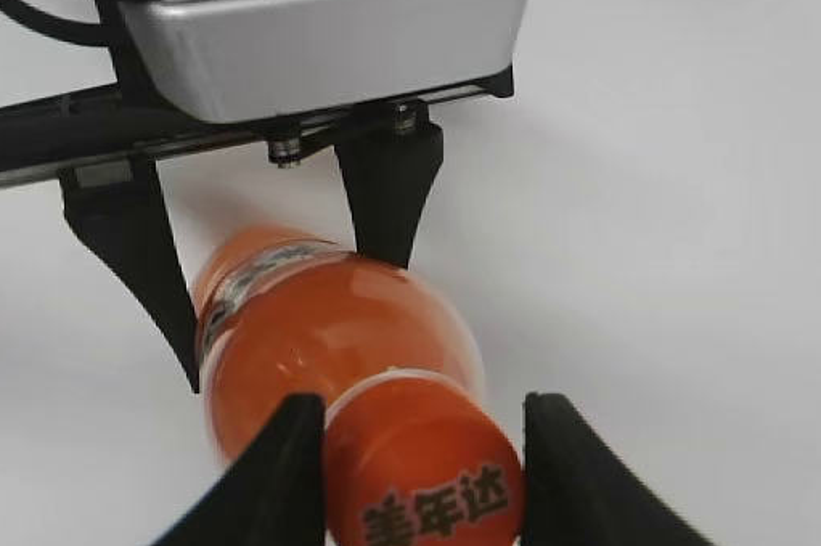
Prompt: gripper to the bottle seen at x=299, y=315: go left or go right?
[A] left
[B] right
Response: A

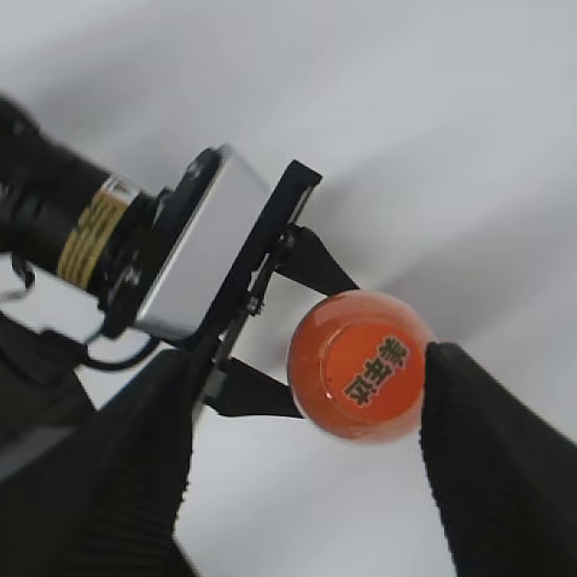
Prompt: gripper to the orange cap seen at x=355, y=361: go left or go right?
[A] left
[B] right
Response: B

